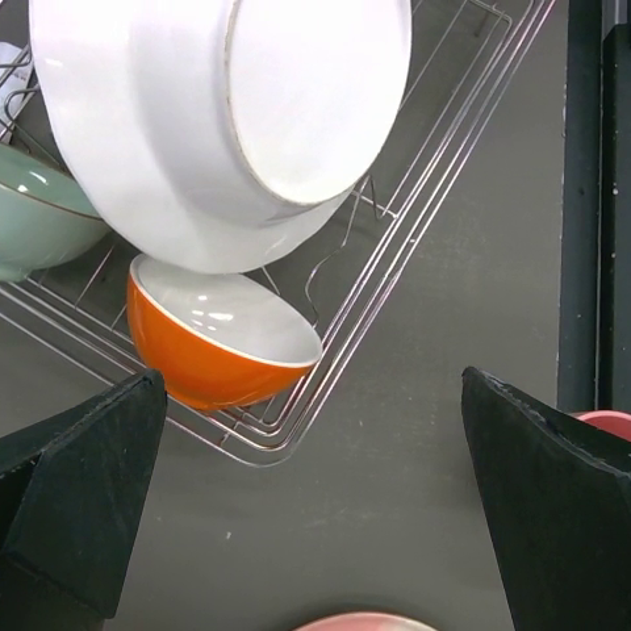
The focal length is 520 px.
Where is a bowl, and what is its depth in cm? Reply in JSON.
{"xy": [224, 354], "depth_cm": 23.9}
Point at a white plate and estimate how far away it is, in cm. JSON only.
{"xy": [164, 97], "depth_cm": 18.7}
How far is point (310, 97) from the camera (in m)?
0.218
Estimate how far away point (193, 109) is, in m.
0.187
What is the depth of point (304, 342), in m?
0.308
